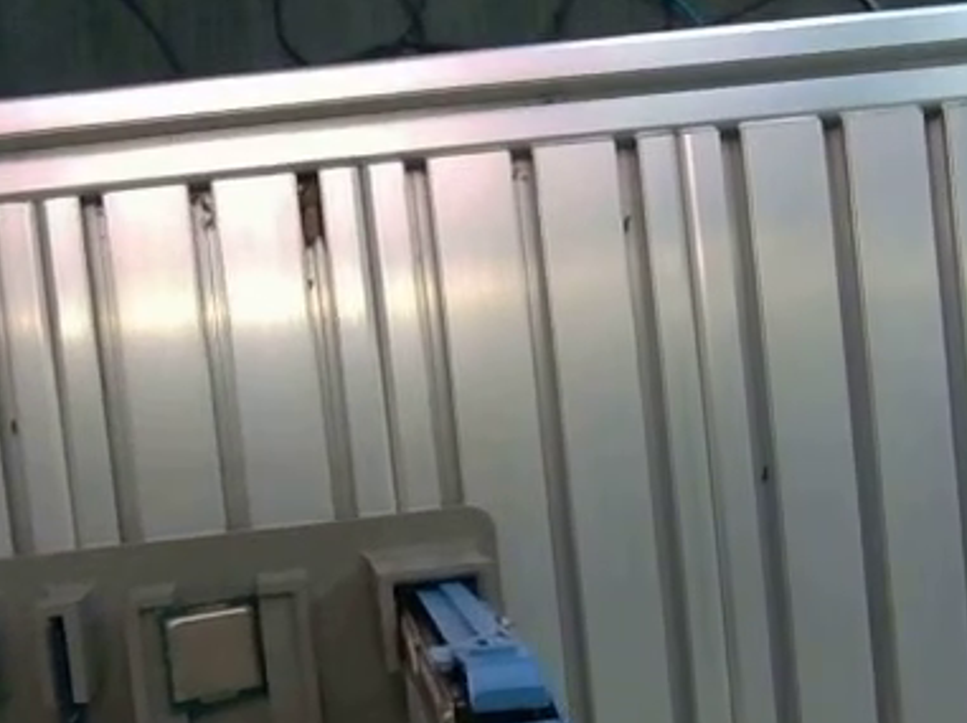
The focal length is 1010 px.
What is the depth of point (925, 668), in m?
0.385
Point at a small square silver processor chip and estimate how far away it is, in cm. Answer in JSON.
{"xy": [209, 648], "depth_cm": 35.6}
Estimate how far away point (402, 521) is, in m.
0.369
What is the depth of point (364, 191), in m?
0.374
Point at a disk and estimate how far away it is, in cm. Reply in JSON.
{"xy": [488, 706], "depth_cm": 21.3}
